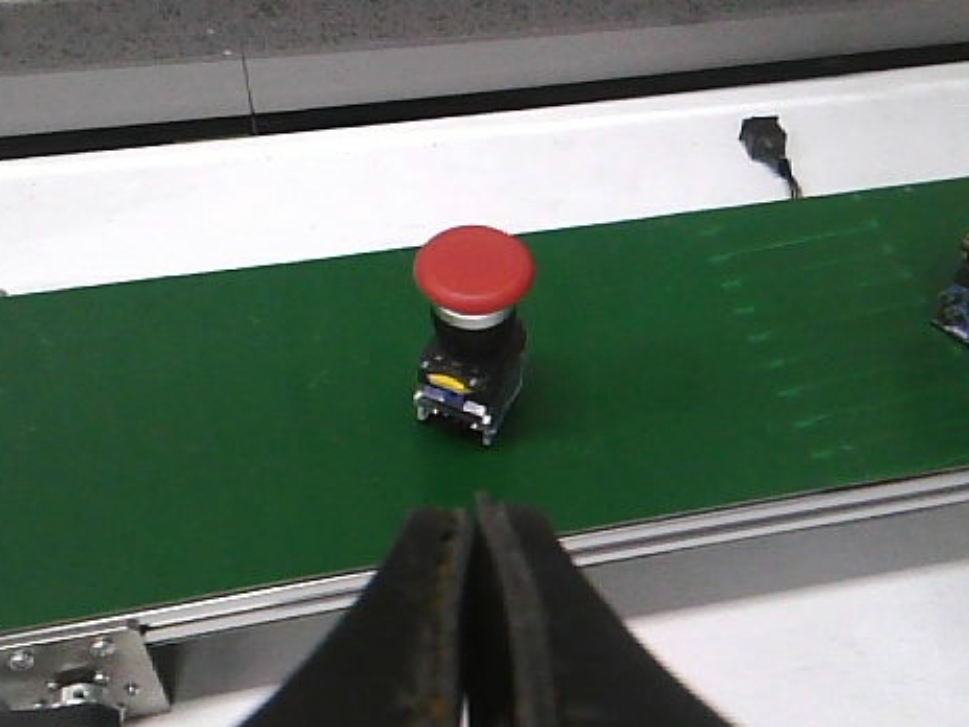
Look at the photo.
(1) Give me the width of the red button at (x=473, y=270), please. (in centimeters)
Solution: 3.7 cm
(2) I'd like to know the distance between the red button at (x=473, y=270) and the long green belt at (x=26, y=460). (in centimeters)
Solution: 17.7 cm
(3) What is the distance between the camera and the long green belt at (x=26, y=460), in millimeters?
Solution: 364 mm
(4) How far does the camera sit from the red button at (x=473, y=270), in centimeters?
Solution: 31.7 cm
